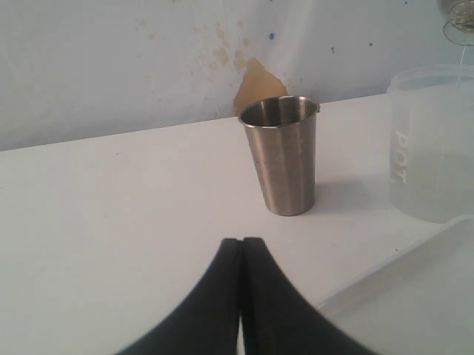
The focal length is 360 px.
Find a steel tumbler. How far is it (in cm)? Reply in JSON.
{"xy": [281, 159], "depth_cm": 39.3}
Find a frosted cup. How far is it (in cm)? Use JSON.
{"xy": [432, 148], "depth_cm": 34.8}
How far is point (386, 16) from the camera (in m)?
0.687
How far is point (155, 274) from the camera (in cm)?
39.4
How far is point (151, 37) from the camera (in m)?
0.720
